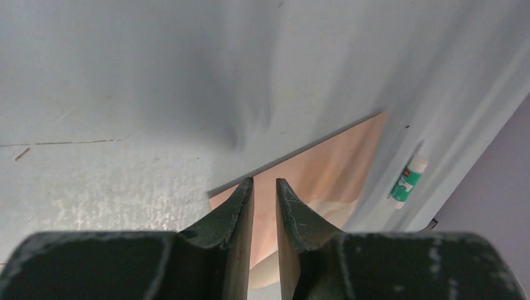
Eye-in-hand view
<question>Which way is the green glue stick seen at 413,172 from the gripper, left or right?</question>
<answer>right</answer>
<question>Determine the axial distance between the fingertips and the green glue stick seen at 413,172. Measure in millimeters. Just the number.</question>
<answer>108</answer>
